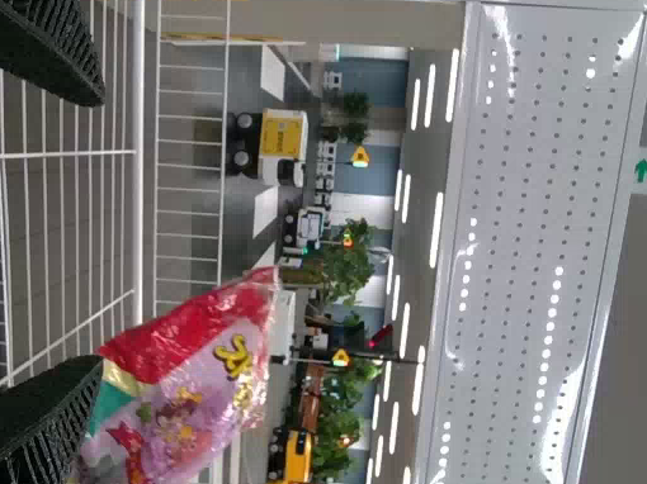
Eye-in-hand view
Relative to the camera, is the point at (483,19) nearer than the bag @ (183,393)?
nope

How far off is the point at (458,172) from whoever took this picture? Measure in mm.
Its depth is about 536 mm.

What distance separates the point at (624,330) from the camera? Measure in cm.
Maybe 269.0 cm.

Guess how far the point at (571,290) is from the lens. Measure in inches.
22.0 in from the camera.

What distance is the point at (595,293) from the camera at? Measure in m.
0.559 m or so.

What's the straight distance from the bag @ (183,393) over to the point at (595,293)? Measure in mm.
That's roughly 460 mm.

